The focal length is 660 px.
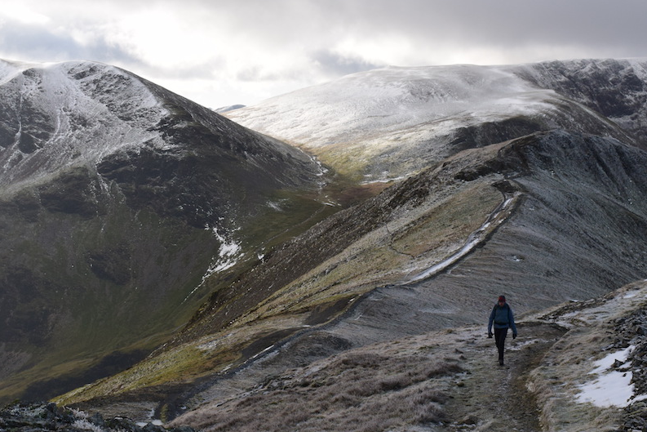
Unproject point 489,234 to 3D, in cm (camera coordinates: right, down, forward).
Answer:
(1469, 173, 5940)

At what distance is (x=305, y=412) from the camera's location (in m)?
25.1

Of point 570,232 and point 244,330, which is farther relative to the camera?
point 570,232

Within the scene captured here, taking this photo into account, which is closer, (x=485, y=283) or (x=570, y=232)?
(x=485, y=283)

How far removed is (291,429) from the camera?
23.7m

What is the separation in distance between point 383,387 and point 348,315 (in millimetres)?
16049

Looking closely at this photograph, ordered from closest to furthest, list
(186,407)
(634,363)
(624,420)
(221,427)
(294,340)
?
(624,420) < (634,363) < (221,427) < (186,407) < (294,340)

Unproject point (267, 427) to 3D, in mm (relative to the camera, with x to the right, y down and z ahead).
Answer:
(-2112, 7936, 24374)

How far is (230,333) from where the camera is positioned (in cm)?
5240

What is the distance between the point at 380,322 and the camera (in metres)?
41.1

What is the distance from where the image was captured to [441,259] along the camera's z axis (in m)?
55.5

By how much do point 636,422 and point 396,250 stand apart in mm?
48408

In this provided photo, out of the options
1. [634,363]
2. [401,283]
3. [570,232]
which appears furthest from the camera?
[570,232]

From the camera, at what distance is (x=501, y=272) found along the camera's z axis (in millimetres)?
51468

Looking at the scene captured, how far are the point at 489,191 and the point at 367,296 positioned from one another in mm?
35242

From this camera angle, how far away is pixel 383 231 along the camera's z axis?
76.8 meters

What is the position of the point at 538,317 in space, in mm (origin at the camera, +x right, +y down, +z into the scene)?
(11832, 5628, 36962)

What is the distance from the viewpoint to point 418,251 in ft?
202

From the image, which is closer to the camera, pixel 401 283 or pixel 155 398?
pixel 155 398

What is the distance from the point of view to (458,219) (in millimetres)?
69422

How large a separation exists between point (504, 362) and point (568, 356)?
2664 millimetres

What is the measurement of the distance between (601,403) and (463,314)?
2376 centimetres

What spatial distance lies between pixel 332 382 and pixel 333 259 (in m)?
48.5
